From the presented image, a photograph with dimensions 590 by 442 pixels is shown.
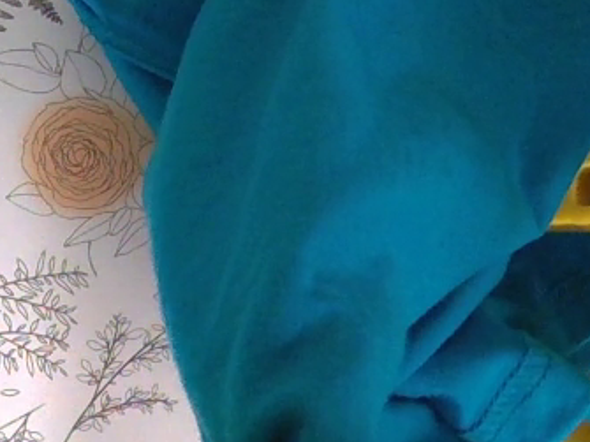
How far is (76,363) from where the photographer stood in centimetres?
22.8

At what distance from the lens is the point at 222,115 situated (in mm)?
127

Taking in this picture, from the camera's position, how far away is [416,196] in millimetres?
113

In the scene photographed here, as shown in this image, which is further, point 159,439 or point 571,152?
point 159,439

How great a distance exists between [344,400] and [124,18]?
0.516 ft

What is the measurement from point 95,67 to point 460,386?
160 millimetres

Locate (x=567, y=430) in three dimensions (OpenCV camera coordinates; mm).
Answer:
(59, 46, 153)

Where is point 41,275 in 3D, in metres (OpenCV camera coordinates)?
(-0.086, 0.018, 0.225)

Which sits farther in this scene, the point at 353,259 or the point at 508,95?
the point at 508,95

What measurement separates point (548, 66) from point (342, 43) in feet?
0.216

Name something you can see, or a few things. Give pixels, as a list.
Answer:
- plain teal-blue cotton t-shirt [405,131]

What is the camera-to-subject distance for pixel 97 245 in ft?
0.752

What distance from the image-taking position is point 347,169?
10.5 centimetres

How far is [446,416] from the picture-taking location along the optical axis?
0.451 feet

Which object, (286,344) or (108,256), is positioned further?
(108,256)

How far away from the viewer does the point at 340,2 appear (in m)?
0.133

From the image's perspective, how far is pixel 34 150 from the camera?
22.4 cm
